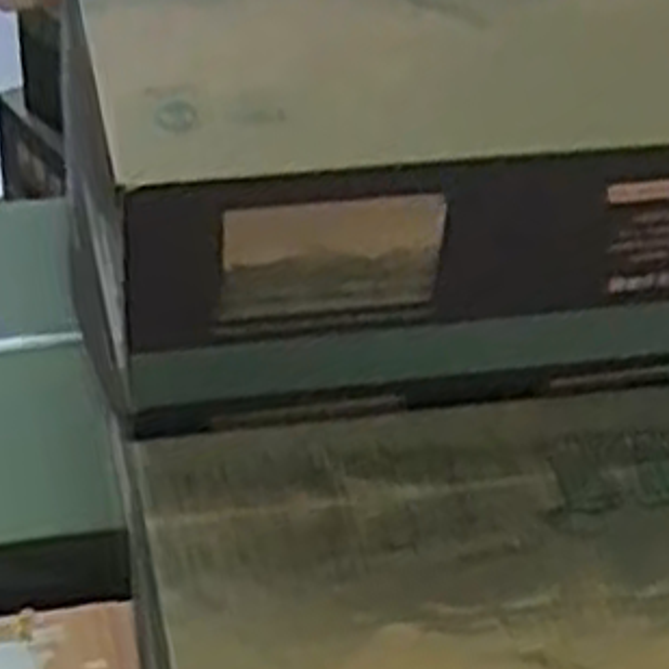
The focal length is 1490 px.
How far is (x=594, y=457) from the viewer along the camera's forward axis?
0.70 metres

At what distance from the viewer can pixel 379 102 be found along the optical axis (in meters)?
0.65

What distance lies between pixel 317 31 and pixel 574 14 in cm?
11.9

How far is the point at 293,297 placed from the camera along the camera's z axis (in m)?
0.65

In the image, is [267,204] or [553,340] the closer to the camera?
[267,204]

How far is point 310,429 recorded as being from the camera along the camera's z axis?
0.69 metres

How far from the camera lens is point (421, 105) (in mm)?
660

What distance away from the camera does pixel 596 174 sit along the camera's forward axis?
2.049 feet

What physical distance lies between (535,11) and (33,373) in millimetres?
504

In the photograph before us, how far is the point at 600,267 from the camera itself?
66.7cm

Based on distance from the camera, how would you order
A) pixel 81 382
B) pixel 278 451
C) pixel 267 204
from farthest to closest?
1. pixel 81 382
2. pixel 278 451
3. pixel 267 204

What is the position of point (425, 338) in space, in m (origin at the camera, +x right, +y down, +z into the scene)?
(0.041, 0.002, 0.680)

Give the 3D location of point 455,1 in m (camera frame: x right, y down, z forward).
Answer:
(0.054, -0.149, 0.677)

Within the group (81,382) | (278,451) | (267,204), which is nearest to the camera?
(267,204)

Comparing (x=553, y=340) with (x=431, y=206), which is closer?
(x=431, y=206)

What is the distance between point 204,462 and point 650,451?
8.35 inches

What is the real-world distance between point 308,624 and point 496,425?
5.90 inches

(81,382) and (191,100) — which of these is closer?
(191,100)

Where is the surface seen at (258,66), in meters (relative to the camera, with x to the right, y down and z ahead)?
(-0.033, -0.116, 0.651)

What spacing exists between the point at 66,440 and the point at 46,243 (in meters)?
0.15

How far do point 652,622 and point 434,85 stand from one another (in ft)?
0.83

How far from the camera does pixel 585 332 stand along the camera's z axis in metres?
0.70

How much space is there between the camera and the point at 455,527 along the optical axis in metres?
0.66
